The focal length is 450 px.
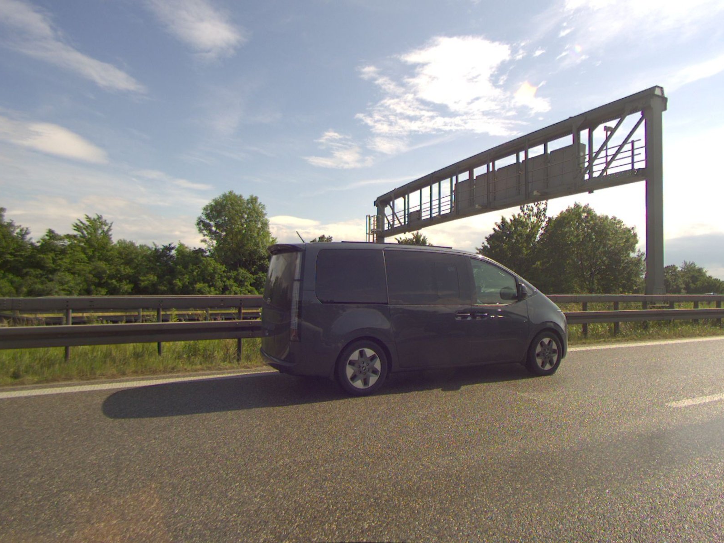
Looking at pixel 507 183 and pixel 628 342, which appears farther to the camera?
pixel 507 183

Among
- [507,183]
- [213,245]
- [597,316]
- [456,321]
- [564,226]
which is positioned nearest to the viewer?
[456,321]

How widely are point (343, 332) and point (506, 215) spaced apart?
4291 cm

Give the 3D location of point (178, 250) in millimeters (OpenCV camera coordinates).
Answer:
(-15029, -1657, 36693)

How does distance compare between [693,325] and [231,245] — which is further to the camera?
[231,245]

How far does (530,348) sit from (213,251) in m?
29.1

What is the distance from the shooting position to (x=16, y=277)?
93.7 ft

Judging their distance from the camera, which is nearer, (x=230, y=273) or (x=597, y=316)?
(x=597, y=316)

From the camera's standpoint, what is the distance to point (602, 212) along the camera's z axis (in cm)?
4517

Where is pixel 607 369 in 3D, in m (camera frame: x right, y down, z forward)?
(4.14, 1.58, 7.44)

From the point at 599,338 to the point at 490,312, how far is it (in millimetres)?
6314

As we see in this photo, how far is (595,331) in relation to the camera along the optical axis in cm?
1274

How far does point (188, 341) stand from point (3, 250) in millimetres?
30073

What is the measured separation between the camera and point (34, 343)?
6.53 m

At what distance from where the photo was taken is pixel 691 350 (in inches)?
364

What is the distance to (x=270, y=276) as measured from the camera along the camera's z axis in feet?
17.6

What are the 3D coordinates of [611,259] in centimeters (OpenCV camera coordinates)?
(2715, -128, 4817)

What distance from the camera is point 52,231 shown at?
30679 mm

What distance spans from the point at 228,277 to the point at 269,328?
2799 centimetres

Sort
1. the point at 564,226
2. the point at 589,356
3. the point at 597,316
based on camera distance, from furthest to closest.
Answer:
the point at 564,226 → the point at 597,316 → the point at 589,356

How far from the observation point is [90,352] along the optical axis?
24.0 feet

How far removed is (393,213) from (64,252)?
22752 mm

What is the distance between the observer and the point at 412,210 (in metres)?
30.3
